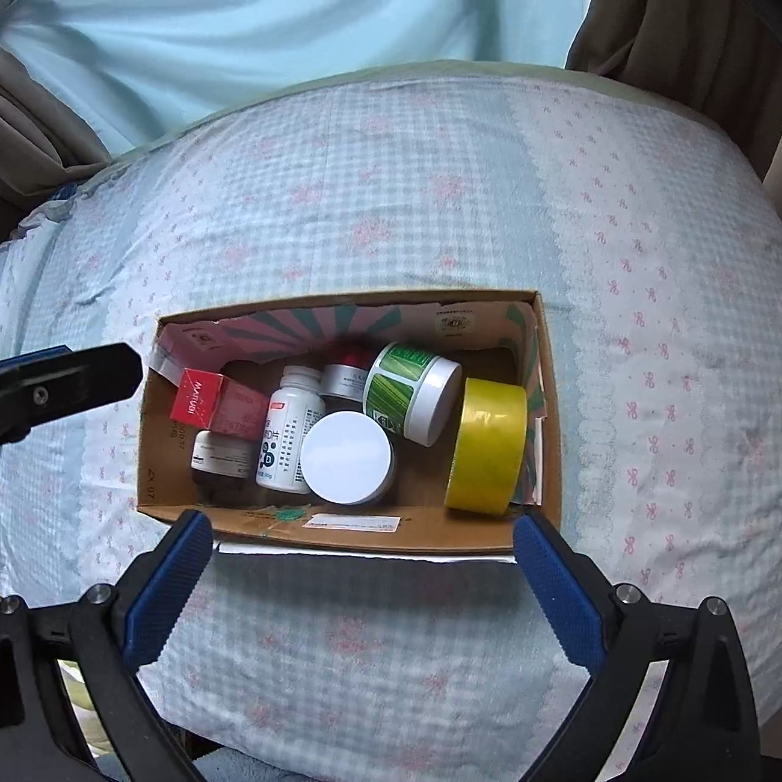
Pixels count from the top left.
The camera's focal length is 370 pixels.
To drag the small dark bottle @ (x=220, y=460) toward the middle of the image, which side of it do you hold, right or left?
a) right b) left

a

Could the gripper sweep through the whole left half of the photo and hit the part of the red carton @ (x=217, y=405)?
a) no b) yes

b

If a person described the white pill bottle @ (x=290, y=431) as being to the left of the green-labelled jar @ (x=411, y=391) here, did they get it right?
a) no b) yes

b

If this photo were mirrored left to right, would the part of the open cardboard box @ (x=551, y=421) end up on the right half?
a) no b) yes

a

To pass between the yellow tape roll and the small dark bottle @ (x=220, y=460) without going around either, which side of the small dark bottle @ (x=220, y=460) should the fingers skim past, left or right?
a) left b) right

b

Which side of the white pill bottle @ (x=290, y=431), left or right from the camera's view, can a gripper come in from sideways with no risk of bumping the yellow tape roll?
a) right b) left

b

